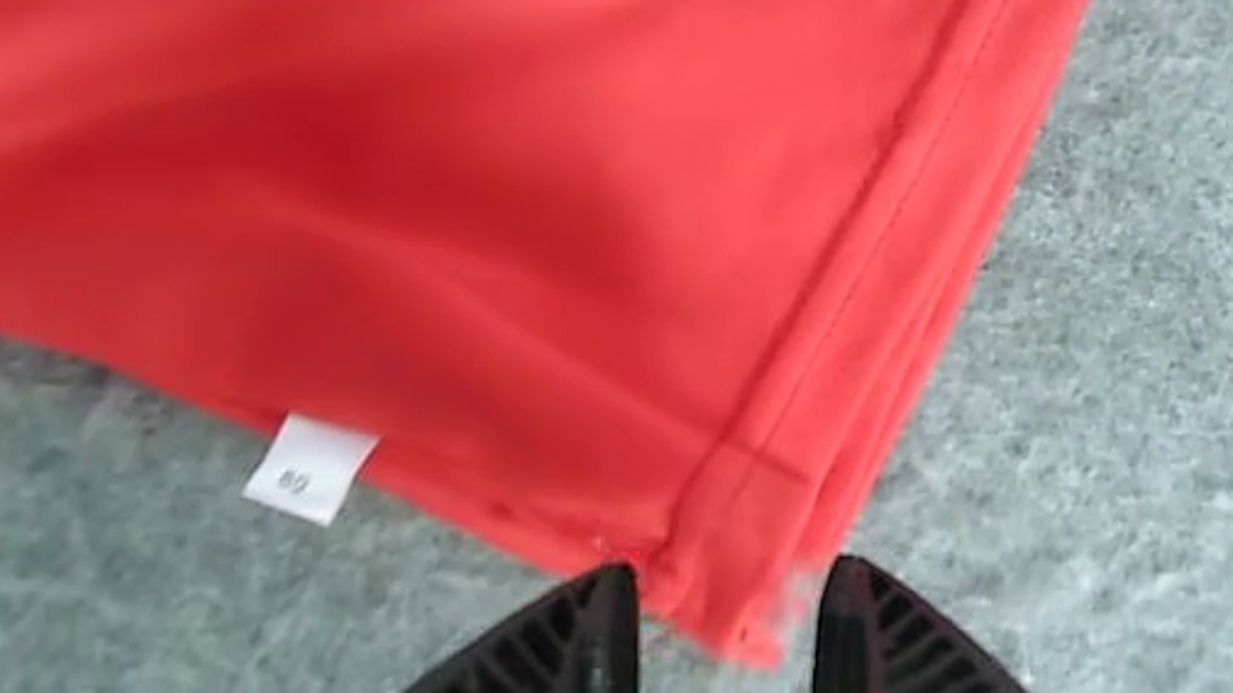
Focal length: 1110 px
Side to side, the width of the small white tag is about 1.5 centimeters.
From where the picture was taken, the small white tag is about 18.8 centimeters away.
